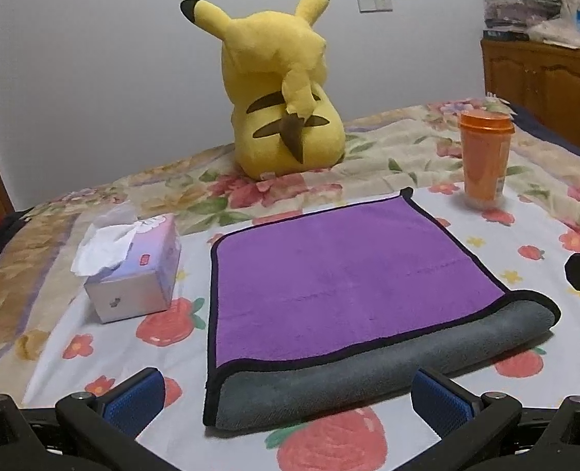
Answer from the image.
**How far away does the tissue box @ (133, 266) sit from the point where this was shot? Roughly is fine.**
16 in.

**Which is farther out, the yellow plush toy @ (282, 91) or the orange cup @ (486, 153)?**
The yellow plush toy.

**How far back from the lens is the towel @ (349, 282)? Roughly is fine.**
16 in.

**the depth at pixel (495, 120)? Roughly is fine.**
18 in.

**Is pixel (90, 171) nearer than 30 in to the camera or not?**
No.

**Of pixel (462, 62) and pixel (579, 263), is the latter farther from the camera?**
No.

